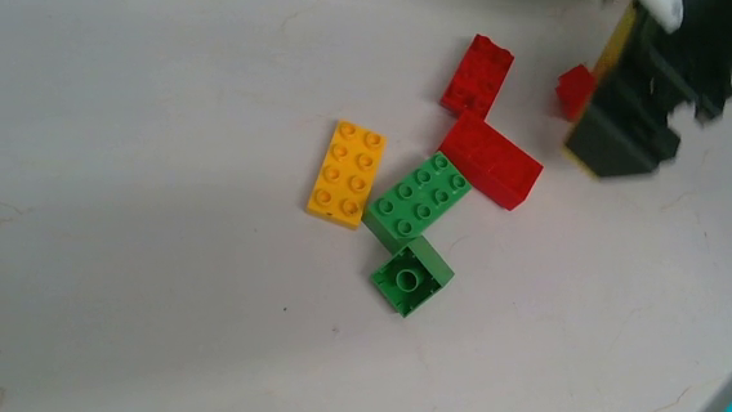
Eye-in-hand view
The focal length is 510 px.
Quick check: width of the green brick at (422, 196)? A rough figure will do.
3 centimeters
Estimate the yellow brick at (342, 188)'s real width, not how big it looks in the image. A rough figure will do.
3 centimeters
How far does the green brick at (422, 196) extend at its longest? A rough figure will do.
7 centimeters
